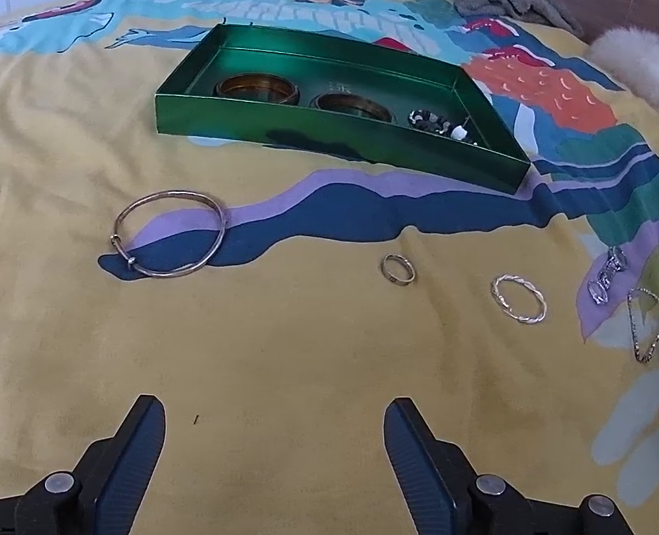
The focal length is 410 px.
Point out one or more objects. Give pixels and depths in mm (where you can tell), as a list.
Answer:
- green tray (503, 162): 300 mm
- large bangle (169, 235)

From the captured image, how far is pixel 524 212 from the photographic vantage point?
0.983ft

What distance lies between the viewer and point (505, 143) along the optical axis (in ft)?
1.116

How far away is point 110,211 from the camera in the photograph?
22.3cm

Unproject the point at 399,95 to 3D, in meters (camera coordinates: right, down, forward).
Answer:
(0.078, -0.183, 0.406)

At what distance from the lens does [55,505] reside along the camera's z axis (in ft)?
0.179

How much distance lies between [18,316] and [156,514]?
123mm

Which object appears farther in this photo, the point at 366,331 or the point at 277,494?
the point at 366,331

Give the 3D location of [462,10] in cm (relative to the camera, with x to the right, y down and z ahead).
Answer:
(31.4, -57.1, 74.6)

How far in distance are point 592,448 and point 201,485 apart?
0.634 ft

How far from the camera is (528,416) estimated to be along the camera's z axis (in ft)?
0.573

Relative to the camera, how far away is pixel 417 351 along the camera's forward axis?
0.193 m

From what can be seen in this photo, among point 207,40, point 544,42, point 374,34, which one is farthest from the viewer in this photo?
point 544,42

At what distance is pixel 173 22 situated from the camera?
0.505 m

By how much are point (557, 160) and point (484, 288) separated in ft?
0.770

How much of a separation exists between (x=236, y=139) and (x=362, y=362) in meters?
0.194

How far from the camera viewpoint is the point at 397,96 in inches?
15.84

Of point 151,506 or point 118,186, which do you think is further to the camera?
point 118,186
